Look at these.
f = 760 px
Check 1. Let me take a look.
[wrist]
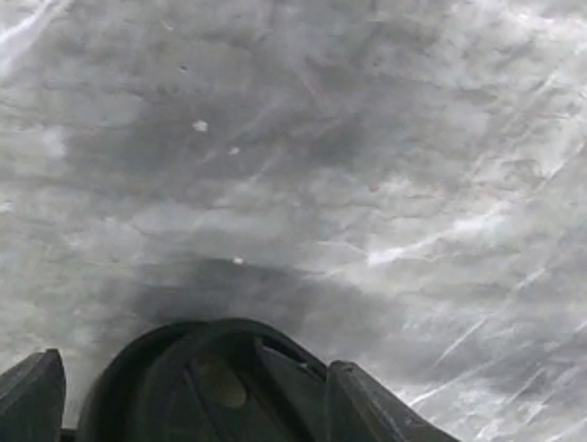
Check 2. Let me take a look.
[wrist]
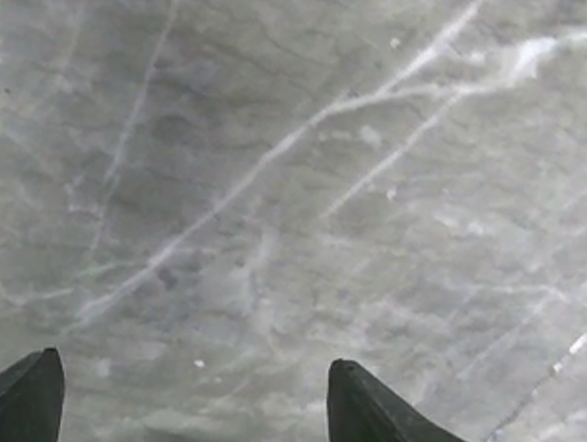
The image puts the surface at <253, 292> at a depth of 26.2 cm.
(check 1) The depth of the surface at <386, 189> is 20.6 cm.
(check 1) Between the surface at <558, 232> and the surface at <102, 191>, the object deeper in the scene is the surface at <558, 232>.
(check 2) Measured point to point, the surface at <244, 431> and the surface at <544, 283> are 13.1 cm apart.
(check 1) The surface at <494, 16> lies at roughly 18.2 cm from the camera.
